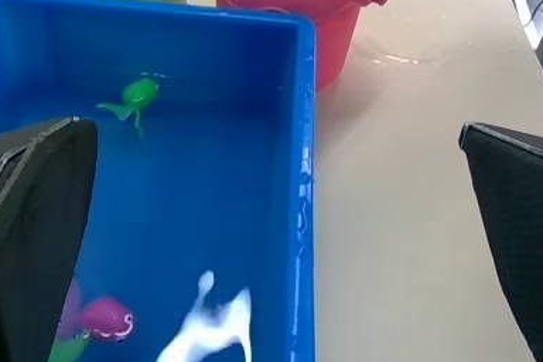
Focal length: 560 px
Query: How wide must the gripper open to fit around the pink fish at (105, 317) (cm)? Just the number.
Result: 2
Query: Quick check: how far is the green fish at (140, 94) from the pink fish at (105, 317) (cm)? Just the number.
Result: 14
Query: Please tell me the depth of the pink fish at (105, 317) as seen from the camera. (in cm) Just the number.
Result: 22
